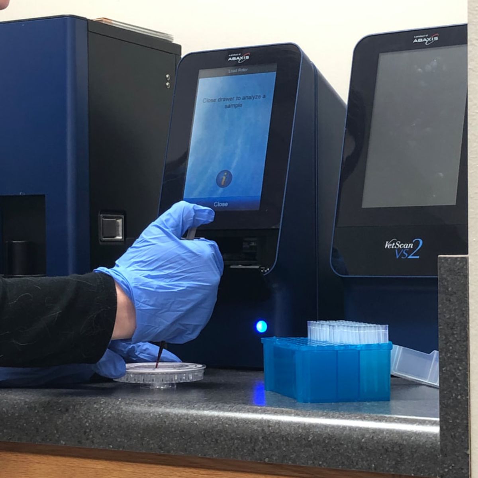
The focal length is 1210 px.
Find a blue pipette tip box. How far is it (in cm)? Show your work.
Position in the image: (327, 370)
Edges: (263, 365), (389, 376)
Apparent size = √((389 - 263)² + (376 - 365)²) = 126 px
True size ≈ 10.8 cm
Depth = focal length × true size / apparent size = 1210 × 10.8 / 126 = 103.7 cm
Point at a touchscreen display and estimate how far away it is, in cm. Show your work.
Position in the image: (416, 128)
Edges: (402, 205), (433, 47)
Apparent size = √((433 - 402)² + (205 - 47)²) = 161 px
True size ≈ 15.6 cm
Depth = focal length × true size / apparent size = 1210 × 15.6 / 161 = 117.2 cm
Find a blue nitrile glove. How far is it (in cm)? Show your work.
Position in the image: (170, 276)
Edges: (159, 341), (183, 200)
Apparent size = √((183 - 159)² + (341 - 200)²) = 143 px
True size ≈ 13.2 cm
Depth = focal length × true size / apparent size = 1210 × 13.2 / 143 = 111.7 cm
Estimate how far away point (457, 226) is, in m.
1.128
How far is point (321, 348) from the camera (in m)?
1.032
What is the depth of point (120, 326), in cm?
109.0
